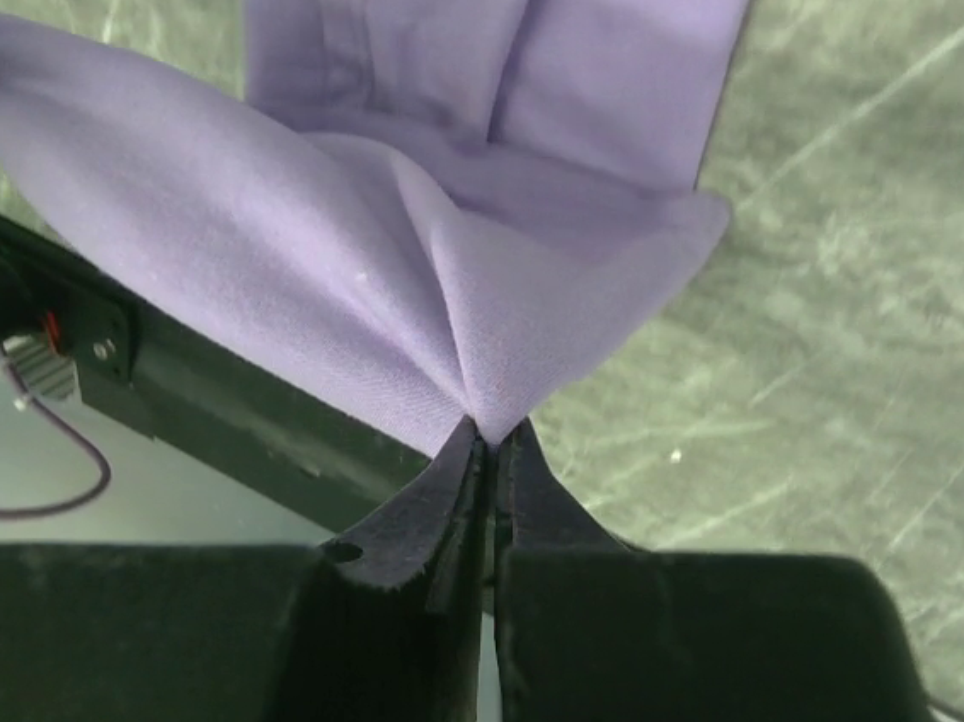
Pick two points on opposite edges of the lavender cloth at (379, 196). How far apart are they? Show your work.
Real size ≈ 24.2 cm
Edge pixels: (24, 196), (712, 196)
Apparent size = 712 − 24 = 688 px
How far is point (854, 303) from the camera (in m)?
0.28
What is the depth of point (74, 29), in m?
0.34
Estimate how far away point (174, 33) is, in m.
0.33
